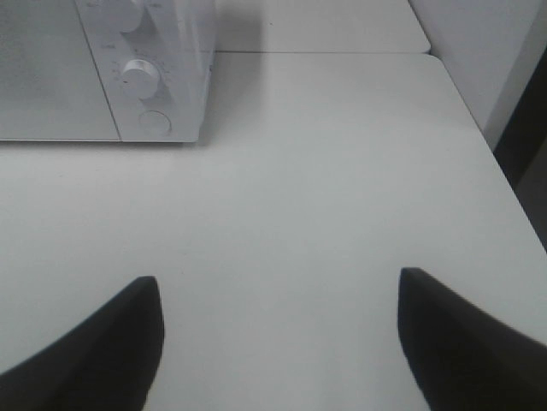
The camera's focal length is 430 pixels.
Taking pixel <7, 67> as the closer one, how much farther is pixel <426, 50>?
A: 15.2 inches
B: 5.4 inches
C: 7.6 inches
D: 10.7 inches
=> D
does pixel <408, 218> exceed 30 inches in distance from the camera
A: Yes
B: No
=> B
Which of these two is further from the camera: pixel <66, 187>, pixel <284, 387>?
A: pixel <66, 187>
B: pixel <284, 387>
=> A
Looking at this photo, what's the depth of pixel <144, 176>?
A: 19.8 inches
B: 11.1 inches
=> A
